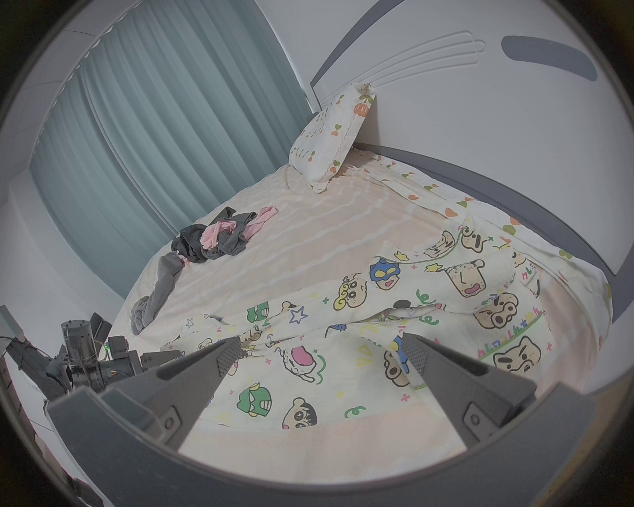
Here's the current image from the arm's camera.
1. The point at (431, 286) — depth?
5.8 inches
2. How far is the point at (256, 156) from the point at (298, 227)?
48.6 inches
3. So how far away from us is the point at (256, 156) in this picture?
50.5 inches
